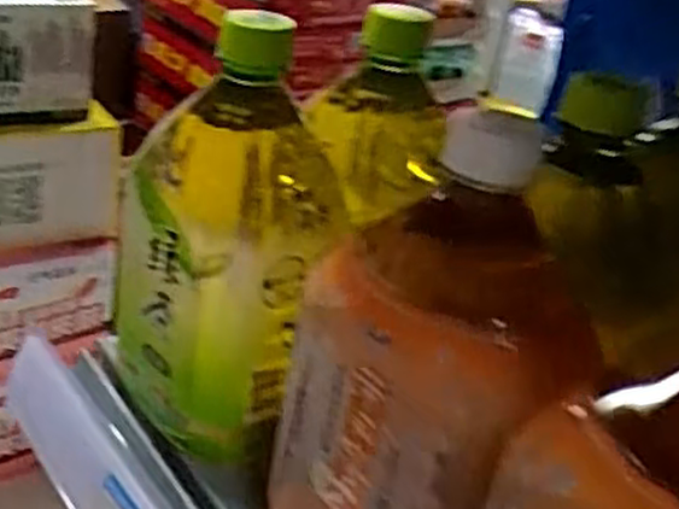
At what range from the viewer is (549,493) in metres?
0.247

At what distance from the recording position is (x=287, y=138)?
0.409m

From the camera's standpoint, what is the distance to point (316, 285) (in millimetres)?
322

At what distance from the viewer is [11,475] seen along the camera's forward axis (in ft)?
5.023

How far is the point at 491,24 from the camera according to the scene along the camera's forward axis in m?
1.749

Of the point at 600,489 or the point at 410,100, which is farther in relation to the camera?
the point at 410,100

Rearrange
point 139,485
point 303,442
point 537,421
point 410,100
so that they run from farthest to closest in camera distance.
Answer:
point 410,100 > point 139,485 > point 303,442 > point 537,421

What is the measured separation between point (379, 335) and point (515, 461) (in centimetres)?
6.0

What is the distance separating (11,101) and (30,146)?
0.076 m

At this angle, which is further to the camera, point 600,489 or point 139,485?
point 139,485

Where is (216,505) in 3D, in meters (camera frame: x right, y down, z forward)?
(-0.056, 0.113, 0.400)

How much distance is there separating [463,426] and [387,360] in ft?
0.110

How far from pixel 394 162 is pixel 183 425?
0.595ft

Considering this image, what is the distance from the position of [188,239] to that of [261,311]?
0.043 meters

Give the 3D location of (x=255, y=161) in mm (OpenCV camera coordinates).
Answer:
(-41, -45, 423)

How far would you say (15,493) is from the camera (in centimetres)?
143.8

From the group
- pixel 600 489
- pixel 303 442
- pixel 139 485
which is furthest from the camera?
pixel 139 485

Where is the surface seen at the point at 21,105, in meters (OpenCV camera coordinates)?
(-0.460, -0.216, 1.241)

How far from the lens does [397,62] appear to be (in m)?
0.428

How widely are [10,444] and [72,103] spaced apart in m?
0.618

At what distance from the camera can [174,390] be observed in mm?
408

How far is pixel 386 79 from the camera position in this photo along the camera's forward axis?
0.442 m
